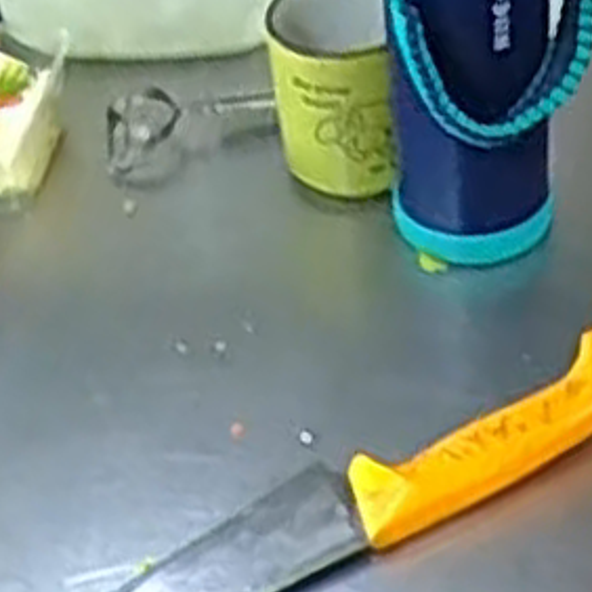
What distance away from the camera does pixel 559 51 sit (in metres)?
0.670

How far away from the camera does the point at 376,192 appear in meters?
0.786

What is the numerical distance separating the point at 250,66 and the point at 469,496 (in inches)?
12.58

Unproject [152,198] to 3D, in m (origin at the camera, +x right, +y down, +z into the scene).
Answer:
(-0.079, -0.054, 0.818)

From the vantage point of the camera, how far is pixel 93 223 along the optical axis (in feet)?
2.693

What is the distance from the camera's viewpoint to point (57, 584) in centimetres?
63.5

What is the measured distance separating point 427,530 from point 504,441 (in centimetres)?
5.0

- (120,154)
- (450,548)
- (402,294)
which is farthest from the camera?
(120,154)

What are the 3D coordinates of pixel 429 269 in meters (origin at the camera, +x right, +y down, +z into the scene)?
(0.069, -0.013, 0.754)

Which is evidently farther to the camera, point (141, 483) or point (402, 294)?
point (402, 294)

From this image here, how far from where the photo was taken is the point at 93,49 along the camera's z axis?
3.071ft

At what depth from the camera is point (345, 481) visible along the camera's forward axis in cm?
64.2

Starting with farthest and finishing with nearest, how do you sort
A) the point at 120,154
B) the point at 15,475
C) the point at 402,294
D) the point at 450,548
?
the point at 120,154 → the point at 402,294 → the point at 15,475 → the point at 450,548

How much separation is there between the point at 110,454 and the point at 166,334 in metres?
0.079

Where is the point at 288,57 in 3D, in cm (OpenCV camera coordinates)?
(-0.4, -12.1, 74.5)

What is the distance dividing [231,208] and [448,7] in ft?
0.683

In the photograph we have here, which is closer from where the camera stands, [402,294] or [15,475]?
[15,475]

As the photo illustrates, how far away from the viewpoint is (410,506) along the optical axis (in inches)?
24.48

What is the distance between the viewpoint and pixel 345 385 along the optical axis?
2.319 feet

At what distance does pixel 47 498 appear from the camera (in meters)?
0.668

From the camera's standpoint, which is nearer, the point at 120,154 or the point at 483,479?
the point at 483,479

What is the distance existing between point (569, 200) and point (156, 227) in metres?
0.224
